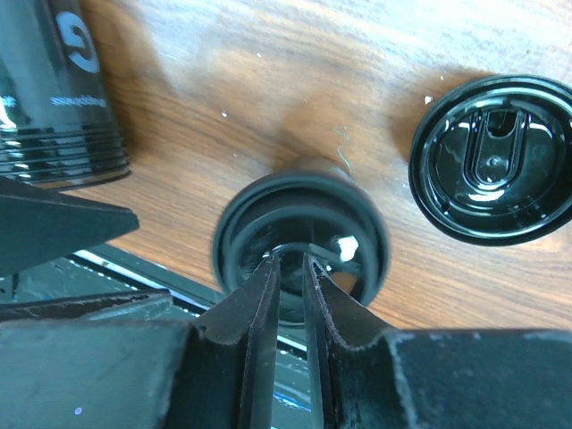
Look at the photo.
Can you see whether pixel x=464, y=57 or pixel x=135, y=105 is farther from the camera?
Between pixel x=464, y=57 and pixel x=135, y=105, the more distant from the lens is pixel x=135, y=105.
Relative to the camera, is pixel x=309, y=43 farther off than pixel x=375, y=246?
yes
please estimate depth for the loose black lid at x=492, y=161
The distance from the camera to the loose black lid at x=492, y=161 is 19.4 cm.
